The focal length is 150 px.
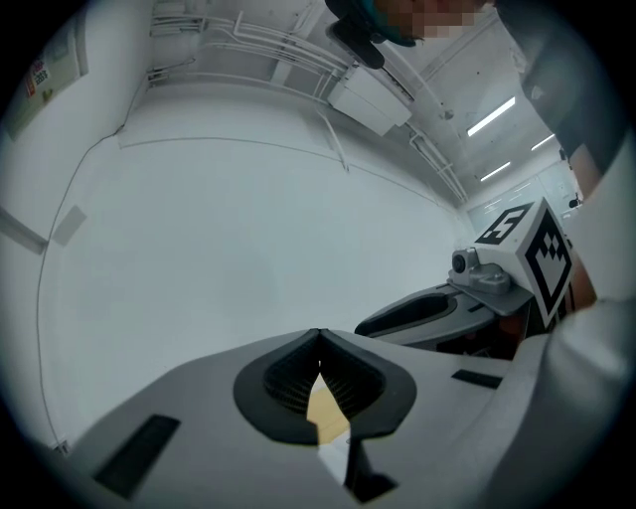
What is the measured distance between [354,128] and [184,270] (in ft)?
8.402

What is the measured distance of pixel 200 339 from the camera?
410 millimetres

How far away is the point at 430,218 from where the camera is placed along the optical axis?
1.983 metres

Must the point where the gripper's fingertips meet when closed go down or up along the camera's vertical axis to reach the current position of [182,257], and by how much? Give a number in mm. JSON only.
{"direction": "up", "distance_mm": 40}

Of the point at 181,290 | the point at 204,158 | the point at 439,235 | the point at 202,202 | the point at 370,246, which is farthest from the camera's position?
the point at 439,235

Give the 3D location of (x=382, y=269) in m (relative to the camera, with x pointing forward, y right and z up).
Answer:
(0.979, 0.433, -0.105)

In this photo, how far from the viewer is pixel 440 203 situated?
2838mm

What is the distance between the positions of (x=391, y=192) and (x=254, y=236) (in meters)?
1.518

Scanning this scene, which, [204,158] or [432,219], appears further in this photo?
[432,219]

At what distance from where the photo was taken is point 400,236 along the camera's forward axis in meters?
1.274

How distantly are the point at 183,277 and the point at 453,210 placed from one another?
5926 millimetres

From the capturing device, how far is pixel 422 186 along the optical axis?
95.24 inches

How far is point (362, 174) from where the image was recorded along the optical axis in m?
1.315

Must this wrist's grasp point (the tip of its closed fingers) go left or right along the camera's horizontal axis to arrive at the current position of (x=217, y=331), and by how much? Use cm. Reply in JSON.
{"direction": "left", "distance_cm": 37.9}

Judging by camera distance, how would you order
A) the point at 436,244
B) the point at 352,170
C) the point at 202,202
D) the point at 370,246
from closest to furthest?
the point at 202,202 < the point at 370,246 < the point at 352,170 < the point at 436,244

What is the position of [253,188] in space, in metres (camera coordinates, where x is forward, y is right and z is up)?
(0.718, -0.342, 0.350)

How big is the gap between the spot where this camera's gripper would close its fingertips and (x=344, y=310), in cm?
67.8

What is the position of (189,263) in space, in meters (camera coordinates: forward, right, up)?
(0.474, -0.501, -0.036)

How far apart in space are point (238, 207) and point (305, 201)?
37.6 centimetres

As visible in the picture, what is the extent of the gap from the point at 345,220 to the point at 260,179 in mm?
573

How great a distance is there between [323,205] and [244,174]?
494mm

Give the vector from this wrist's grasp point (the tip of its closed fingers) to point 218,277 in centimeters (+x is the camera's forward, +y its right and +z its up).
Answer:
(40.6, -39.9, -3.7)

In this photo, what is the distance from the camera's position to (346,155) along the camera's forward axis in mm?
1356

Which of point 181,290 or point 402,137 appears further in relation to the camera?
point 402,137

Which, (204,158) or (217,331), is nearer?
(217,331)

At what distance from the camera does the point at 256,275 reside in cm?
59.3

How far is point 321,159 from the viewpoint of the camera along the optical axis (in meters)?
1.084
